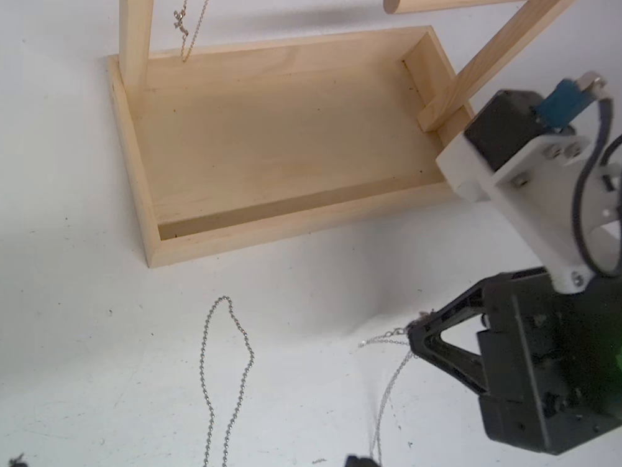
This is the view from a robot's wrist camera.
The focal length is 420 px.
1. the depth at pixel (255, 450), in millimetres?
276 mm
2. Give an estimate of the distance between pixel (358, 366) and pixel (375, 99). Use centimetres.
23.2 cm
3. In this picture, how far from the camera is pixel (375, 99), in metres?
0.426 m
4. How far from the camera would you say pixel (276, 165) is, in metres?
0.356 m
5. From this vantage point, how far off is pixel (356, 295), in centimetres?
34.8 cm
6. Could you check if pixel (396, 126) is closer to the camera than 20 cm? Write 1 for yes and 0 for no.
0
